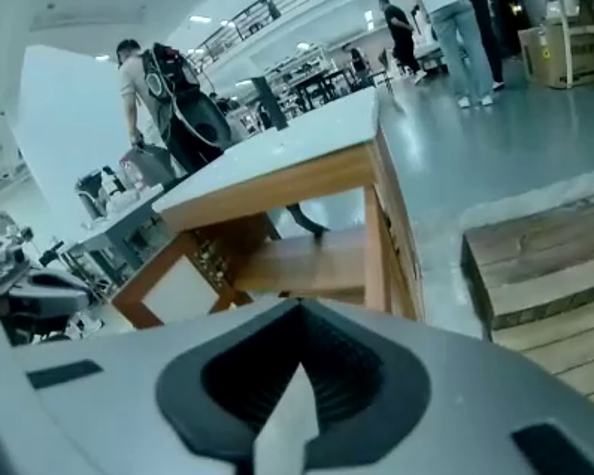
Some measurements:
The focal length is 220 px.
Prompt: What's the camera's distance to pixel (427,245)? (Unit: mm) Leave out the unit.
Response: 836

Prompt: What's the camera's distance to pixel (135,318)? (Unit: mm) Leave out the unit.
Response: 470

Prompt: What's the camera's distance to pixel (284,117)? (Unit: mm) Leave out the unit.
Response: 638

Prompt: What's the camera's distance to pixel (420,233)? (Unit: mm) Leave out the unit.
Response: 816

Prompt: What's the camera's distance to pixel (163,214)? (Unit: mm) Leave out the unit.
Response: 583

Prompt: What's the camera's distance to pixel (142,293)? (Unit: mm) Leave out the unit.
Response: 495

